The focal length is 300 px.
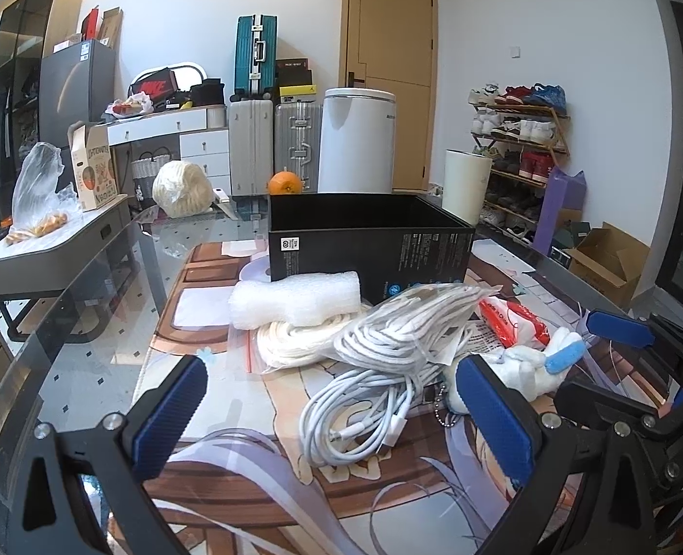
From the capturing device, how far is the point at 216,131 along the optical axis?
5.500 ft

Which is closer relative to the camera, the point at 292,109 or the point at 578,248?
the point at 578,248

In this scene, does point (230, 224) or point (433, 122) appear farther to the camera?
point (433, 122)

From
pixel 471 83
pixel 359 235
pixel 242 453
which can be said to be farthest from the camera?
pixel 471 83

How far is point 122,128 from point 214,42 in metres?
0.99

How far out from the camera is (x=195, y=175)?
1.554 feet

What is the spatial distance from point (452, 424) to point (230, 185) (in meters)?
2.06

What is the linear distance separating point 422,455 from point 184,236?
41.0 centimetres

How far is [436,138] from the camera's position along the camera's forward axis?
2.52 metres

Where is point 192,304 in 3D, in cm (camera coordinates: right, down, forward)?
(-13.4, 2.5, 24.5)

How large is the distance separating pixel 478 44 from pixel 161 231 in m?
2.54

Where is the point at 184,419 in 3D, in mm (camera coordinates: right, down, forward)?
(-52, 48, 81)

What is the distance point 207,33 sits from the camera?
5.141 ft

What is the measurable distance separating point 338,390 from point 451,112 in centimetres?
275.0

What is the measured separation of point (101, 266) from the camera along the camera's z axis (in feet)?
0.99

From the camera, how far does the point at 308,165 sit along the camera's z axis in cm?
194.0

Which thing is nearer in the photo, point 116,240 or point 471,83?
point 116,240

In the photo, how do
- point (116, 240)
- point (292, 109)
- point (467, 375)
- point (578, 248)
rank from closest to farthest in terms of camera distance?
point (467, 375) < point (116, 240) < point (578, 248) < point (292, 109)

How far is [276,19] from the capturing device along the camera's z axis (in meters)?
1.40

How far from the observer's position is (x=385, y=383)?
15.2cm

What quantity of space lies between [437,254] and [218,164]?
194.5 cm

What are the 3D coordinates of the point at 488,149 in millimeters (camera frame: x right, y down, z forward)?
(997, -856, 1702)

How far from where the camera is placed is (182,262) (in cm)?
32.1
